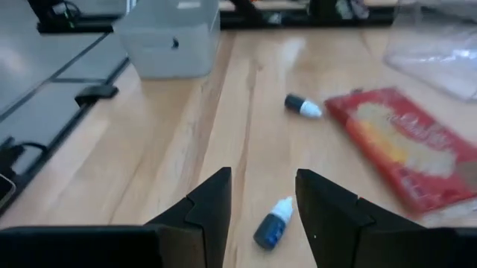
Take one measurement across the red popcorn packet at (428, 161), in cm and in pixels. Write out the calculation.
True size ~ 15.6 cm
Endpoints: (370, 91), (461, 201)
Size in the image = sqrt((461 - 370)**2 + (201 - 91)**2) = 143 px
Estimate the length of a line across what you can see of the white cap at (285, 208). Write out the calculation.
True size ~ 1.5 cm
Endpoints: (277, 202), (292, 213)
Size in the image = sqrt((292 - 277)**2 + (213 - 202)**2) = 19 px
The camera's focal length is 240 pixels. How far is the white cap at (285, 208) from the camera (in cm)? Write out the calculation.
Depth = focal length * true size / size in the image = 240 * 1.5 / 19 = 18.9 cm
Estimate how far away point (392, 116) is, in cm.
27.6
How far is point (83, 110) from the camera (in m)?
0.345
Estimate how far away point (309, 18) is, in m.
0.484
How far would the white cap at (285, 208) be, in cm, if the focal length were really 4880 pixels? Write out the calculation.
Depth = focal length * true size / size in the image = 4880 * 1.5 / 19 = 385.3 cm
